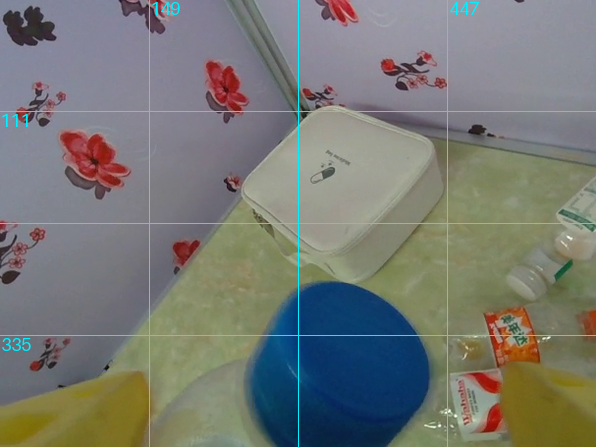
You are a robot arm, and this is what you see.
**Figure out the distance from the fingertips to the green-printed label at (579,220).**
17 inches.

